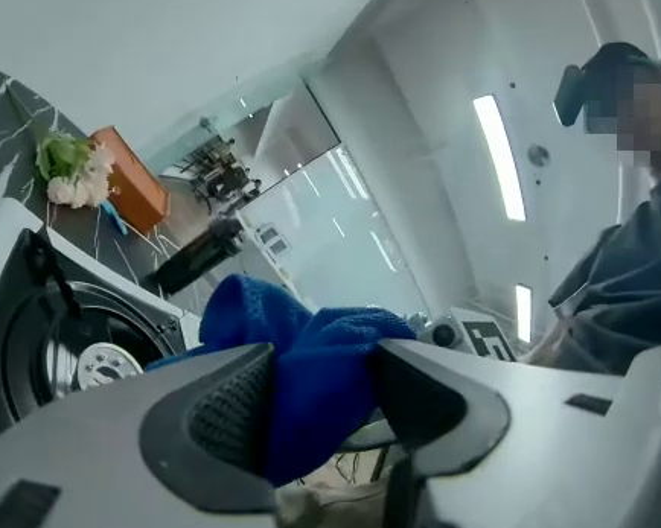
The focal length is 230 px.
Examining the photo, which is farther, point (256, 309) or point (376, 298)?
point (376, 298)

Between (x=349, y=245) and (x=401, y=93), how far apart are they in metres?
2.123

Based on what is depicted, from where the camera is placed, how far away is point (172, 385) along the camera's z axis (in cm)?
6.5

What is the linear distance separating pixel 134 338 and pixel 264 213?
2636 mm

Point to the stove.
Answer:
(29, 320)

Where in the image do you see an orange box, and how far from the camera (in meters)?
(127, 178), 0.366 meters

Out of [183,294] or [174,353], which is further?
[183,294]

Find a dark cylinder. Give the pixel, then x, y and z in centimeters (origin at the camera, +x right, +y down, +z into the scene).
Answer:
[197,260], at (-27.5, 0.0, 43.7)

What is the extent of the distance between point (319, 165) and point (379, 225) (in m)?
1.234

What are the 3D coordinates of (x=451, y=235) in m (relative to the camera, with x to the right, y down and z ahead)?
(1.807, -0.389, 3.201)

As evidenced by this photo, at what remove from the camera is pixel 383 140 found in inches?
100.99

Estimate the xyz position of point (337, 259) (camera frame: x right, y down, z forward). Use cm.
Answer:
(9.6, -6.0, 318.3)

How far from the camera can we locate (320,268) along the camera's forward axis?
10.251 ft

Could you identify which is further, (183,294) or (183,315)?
(183,294)

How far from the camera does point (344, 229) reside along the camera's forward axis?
3.105 metres

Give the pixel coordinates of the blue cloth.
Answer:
(300, 352)

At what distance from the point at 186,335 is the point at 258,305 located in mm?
233

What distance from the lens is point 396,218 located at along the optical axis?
9.987 ft

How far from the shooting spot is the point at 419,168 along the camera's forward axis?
274.1 cm

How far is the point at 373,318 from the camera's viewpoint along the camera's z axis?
0.391 ft

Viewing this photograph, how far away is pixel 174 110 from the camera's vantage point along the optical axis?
1222mm
